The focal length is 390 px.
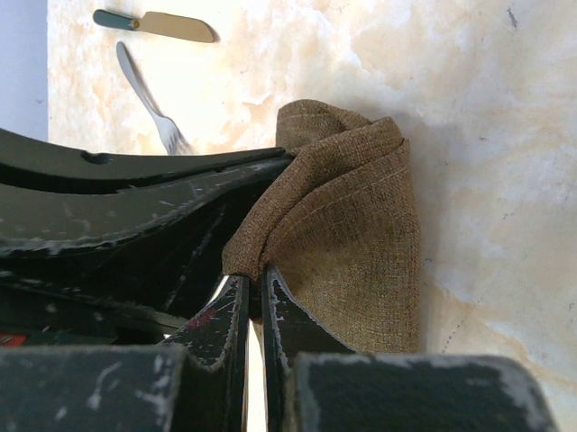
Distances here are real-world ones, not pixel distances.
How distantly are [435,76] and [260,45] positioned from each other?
0.108 meters

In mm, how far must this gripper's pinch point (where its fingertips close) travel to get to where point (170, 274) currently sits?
32

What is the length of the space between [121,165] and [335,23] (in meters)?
0.120

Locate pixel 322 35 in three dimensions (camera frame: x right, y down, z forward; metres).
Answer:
(0.016, -0.087, 0.188)

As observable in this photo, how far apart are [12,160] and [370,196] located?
0.113 m

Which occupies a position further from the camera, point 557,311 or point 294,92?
point 294,92

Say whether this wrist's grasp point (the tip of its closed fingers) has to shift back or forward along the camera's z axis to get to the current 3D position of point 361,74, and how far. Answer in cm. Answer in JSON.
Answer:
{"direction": "forward", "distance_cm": 2.7}

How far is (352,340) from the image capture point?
16.5 cm

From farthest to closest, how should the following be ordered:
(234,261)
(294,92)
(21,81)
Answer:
(21,81), (294,92), (234,261)

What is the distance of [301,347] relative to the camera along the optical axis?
0.246 feet

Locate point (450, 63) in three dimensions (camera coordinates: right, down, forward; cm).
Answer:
(6.0, -5.7, 14.8)

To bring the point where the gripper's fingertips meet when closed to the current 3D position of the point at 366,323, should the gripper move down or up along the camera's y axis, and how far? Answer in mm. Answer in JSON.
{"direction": "down", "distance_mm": 23}

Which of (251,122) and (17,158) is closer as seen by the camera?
(17,158)

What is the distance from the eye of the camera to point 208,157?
0.478 feet

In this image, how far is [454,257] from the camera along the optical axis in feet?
0.504

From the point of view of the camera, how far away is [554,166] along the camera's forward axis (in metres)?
0.129

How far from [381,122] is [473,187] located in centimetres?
4.1

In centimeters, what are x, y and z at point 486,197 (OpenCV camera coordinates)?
(7.1, -0.7, 14.4)

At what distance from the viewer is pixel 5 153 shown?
97 millimetres

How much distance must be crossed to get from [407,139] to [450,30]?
0.138 ft

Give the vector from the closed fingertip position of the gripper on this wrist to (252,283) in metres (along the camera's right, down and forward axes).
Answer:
(0.000, 0.000, -0.027)

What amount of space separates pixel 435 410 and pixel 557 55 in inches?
5.33

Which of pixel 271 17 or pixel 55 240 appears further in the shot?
pixel 271 17

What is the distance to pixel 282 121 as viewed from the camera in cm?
17.7

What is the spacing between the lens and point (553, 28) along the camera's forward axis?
0.410 feet

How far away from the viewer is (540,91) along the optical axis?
129 mm

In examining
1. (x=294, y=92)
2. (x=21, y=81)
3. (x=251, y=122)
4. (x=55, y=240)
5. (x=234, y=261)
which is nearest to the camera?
(x=55, y=240)
